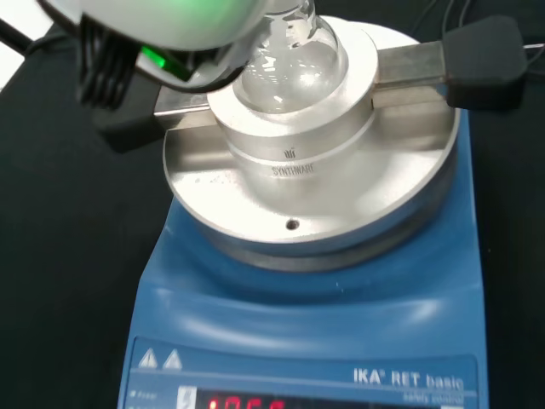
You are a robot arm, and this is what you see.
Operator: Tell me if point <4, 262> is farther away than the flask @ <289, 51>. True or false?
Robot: true
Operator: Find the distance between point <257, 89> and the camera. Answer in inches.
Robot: roughly 9.1 in
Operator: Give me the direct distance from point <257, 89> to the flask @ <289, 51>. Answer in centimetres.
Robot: roughly 2.2 cm
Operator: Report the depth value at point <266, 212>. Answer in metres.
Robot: roughly 0.246 m
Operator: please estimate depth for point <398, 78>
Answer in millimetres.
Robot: roughly 233 mm
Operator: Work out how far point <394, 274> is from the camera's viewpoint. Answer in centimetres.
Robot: roughly 24.6 cm
